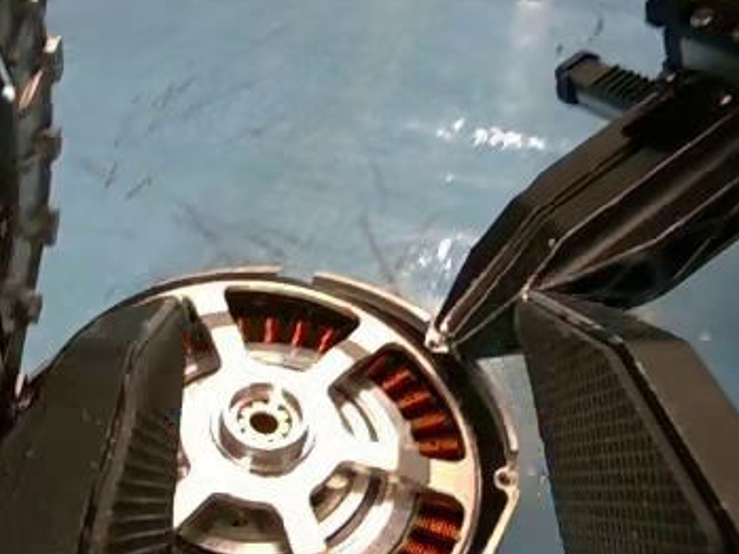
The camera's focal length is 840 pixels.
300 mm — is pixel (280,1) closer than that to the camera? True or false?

False.

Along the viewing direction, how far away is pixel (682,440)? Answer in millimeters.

73 mm.

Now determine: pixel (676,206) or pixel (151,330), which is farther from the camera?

Pixel (676,206).

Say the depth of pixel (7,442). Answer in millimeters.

70 mm.

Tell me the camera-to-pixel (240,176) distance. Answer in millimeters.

281 mm.

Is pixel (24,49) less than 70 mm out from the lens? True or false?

False.

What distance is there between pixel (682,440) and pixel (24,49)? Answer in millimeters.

100 mm.

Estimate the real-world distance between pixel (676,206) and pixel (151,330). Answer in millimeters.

103 mm.

